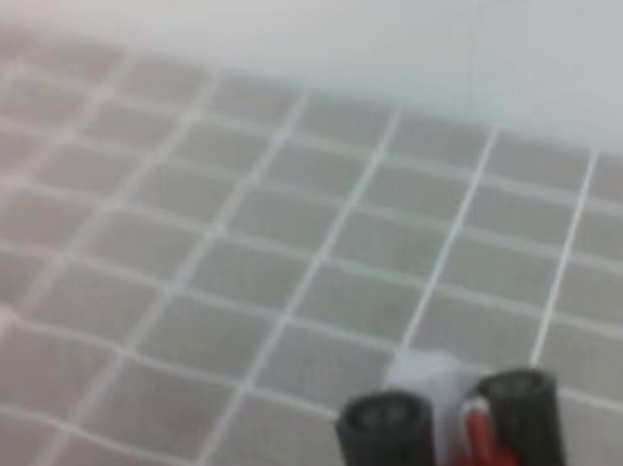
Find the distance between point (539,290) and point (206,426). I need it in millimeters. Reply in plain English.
A straight line from point (539,290) to point (206,426) would be 150 millimeters long.
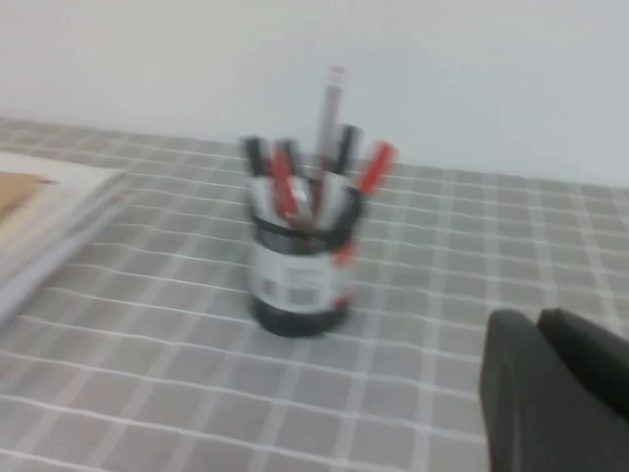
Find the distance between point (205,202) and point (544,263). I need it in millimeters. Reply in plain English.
A straight line from point (205,202) to point (544,263) would be 346 millimeters long.
